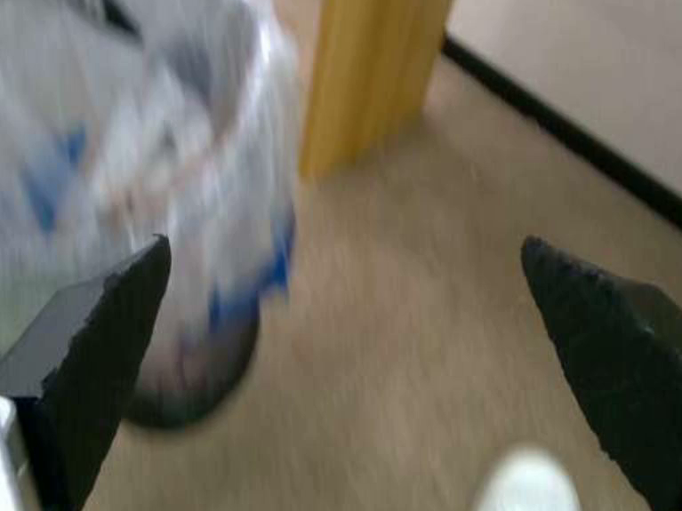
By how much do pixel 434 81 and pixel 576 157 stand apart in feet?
1.158

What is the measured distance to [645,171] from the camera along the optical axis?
3.281 ft

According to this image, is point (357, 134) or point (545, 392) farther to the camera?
point (357, 134)

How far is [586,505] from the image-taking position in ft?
1.812

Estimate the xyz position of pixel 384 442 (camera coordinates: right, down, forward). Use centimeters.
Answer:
(5.3, 17.5, 54.2)

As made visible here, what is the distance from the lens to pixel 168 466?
47.2 cm

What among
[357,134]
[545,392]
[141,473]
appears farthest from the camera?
[357,134]

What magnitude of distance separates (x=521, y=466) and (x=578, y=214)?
507 millimetres

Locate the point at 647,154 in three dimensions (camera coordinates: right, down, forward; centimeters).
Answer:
(67.9, -16.9, 99.0)

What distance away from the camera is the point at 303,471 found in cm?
50.1

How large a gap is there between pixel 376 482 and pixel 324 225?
0.331 m

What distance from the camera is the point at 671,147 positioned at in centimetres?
95.8

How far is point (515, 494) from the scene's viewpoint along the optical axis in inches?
20.21

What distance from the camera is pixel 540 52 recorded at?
1.068 m

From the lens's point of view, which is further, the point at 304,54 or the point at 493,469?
the point at 304,54

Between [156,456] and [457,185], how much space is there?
650 mm

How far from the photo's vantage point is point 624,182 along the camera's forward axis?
3.252 feet
